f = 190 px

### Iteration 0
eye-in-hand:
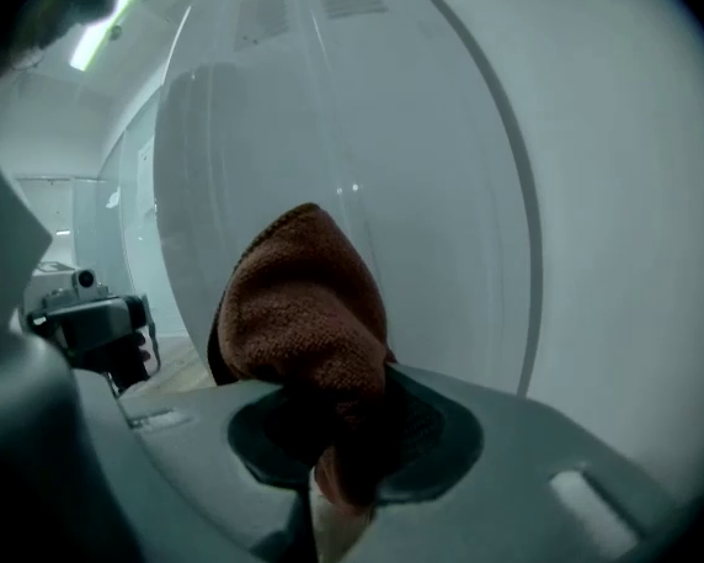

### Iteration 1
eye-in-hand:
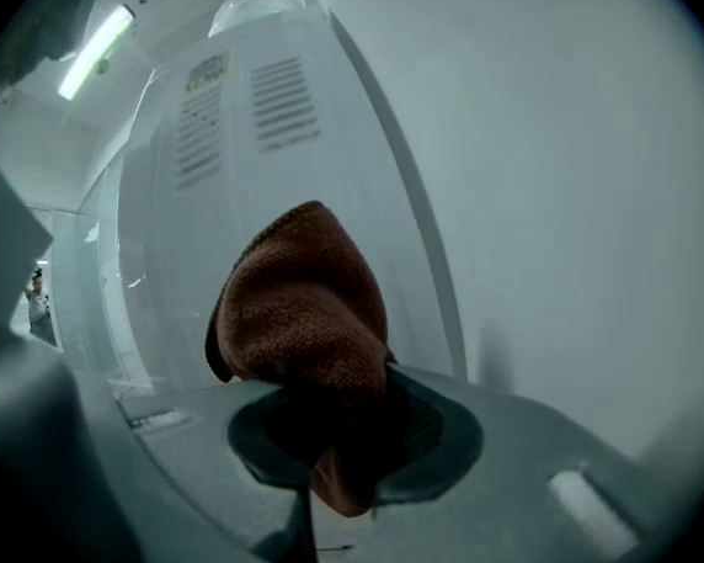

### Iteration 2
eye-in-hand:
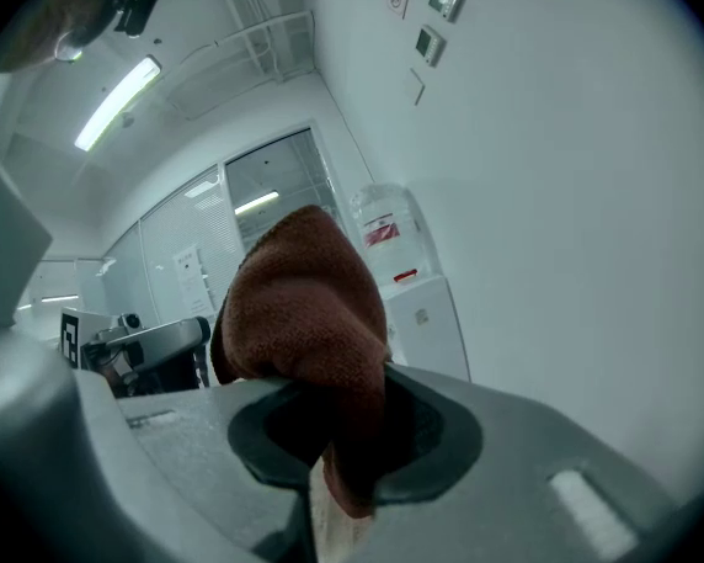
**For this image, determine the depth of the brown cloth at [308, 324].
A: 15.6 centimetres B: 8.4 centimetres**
B

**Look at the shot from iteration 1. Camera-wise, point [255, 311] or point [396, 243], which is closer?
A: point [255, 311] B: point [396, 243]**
A

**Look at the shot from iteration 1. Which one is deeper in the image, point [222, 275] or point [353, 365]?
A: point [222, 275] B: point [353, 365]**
A

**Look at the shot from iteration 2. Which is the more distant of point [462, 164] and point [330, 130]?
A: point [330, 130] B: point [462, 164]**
A

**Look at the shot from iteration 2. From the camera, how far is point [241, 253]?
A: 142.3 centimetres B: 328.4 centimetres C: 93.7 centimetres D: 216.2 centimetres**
A

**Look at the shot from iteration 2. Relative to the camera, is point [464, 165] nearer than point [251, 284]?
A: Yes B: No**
B

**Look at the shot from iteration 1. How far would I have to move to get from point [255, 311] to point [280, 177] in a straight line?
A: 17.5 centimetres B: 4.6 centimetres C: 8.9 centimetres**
C

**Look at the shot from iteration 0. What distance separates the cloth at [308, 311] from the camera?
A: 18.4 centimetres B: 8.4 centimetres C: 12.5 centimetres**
B

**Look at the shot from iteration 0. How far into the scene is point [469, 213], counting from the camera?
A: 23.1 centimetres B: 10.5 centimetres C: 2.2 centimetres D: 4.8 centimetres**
B

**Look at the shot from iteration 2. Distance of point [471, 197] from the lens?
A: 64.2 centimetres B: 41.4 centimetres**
B

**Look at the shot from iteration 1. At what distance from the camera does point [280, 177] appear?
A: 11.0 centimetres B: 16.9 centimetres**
A

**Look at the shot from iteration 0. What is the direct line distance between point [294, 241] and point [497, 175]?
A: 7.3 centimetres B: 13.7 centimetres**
B

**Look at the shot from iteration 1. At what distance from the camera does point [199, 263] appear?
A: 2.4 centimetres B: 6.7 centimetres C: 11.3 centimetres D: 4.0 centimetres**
C

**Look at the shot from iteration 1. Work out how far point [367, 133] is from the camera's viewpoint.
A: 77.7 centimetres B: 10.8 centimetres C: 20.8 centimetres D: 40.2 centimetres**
B

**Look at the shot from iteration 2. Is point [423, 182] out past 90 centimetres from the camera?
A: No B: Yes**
A

